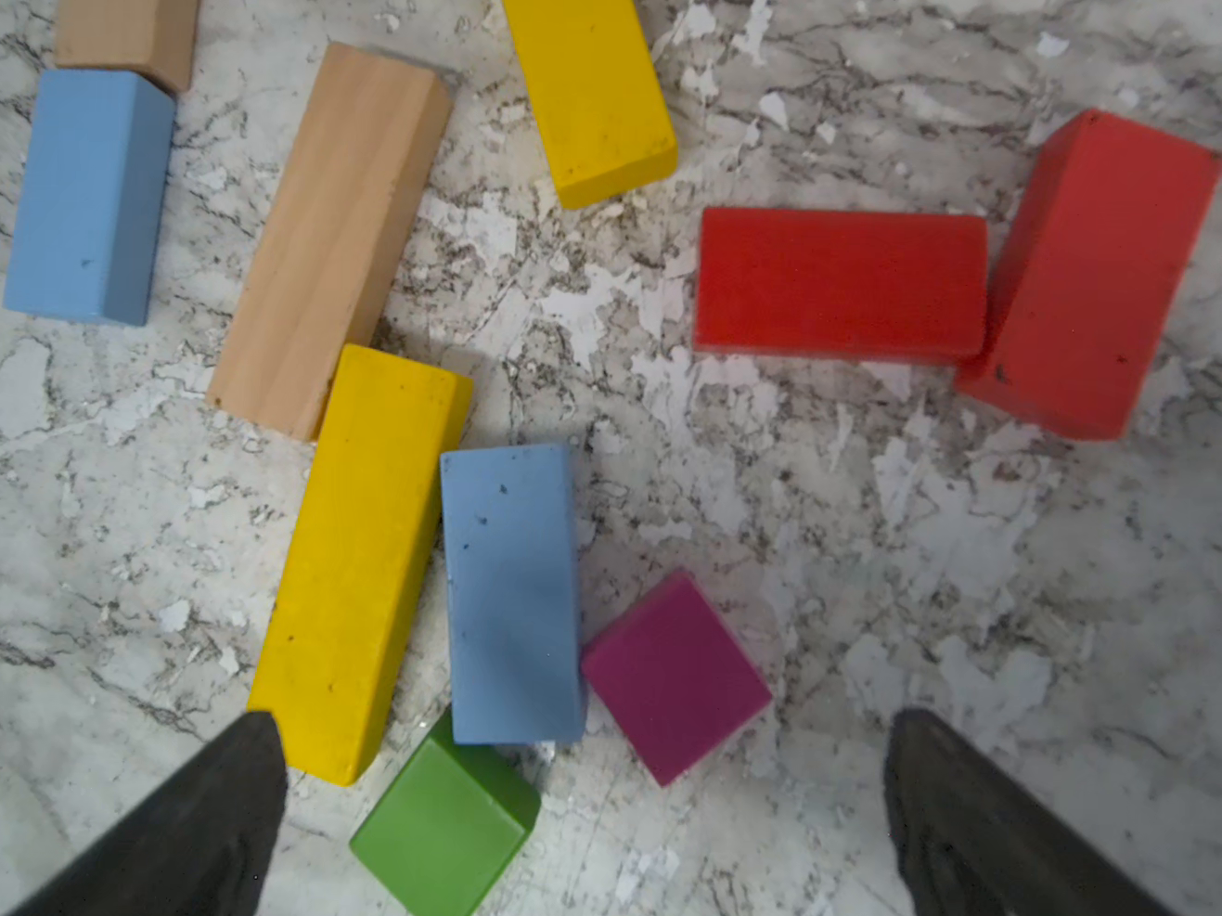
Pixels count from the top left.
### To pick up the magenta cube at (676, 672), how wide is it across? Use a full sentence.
The breadth of the magenta cube at (676, 672) is about 1.2 inches.

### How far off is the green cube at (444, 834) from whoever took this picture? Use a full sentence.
In this image, the depth of the green cube at (444, 834) is roughly 5.4 inches.

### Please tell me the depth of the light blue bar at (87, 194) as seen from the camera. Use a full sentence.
The distance between the lens and the light blue bar at (87, 194) is 6.3 inches.

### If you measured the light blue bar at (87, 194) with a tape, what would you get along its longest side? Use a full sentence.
The true length of the light blue bar at (87, 194), not its pixel size, is 2.5 inches.

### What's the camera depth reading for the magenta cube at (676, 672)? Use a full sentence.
The range from the camera to the magenta cube at (676, 672) is 5.2 inches.

